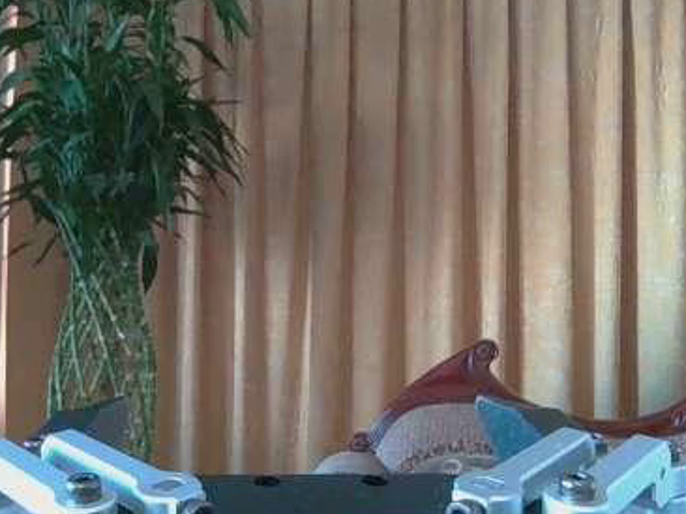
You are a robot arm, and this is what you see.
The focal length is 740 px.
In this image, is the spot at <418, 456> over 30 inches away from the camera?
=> yes
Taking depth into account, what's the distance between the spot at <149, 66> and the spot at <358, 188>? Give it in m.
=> Roughly 0.868 metres in a straight line.
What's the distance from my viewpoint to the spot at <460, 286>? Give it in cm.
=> Around 250.5 centimetres.
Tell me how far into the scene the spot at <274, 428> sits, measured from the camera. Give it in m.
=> The spot at <274, 428> sits about 2.630 metres away.
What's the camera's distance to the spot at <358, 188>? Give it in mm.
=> Looks like 2580 millimetres.
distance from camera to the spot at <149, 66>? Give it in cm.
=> It's 202.8 centimetres away.
